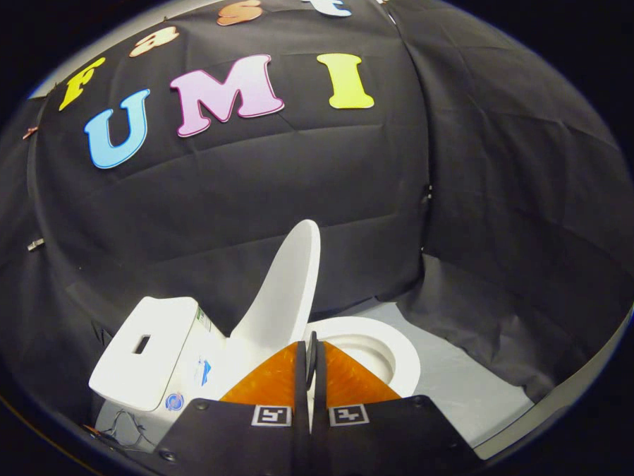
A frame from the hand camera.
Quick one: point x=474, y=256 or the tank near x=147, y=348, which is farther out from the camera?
Point x=474, y=256

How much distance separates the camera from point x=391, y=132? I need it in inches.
30.8 in

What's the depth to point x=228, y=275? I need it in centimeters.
92.5 cm

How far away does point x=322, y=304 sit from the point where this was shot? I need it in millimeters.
1113 mm

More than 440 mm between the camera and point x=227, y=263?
Yes

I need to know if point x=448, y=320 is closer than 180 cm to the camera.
Yes

